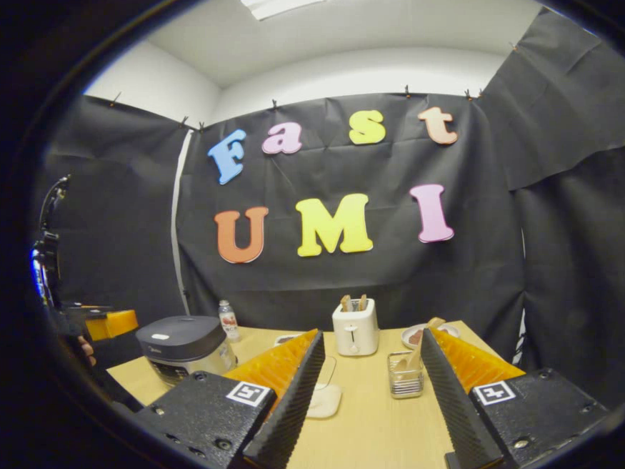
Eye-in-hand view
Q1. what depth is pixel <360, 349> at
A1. 24.5 inches.

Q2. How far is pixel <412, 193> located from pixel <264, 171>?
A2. 29.8 inches.

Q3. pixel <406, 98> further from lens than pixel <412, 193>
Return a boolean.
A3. True

